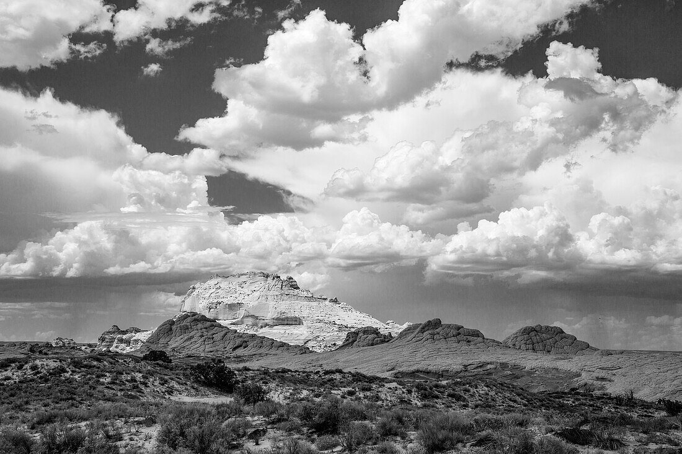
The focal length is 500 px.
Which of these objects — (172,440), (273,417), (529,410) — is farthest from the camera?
(529,410)

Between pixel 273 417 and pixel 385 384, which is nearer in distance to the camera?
pixel 273 417

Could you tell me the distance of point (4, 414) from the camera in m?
27.8

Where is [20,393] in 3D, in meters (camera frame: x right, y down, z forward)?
(-23.96, 12.46, 37.47)

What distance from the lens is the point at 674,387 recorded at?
229 feet

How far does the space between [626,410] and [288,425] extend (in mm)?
40837

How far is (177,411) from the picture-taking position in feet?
70.1

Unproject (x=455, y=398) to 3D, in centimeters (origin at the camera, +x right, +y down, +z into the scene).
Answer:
(1047, 1573, 4594)

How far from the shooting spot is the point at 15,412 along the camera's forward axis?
29812 mm

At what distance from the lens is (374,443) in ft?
53.8

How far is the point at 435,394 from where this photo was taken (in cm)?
4594

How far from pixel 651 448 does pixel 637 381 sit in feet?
237

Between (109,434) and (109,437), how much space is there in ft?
0.79

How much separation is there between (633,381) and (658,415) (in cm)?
3639

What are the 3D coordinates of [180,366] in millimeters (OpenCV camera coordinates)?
(-19798, 17309, 61969)

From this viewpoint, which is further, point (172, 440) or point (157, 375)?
point (157, 375)

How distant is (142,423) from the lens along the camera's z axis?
20.4 metres

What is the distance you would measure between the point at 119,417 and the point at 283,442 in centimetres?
1025

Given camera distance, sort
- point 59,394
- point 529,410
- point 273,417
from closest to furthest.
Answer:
1. point 273,417
2. point 59,394
3. point 529,410

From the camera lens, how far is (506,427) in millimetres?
17578

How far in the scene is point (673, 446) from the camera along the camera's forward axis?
52.0 ft

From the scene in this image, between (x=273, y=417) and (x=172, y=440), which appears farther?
(x=273, y=417)

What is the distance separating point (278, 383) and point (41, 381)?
20.2m
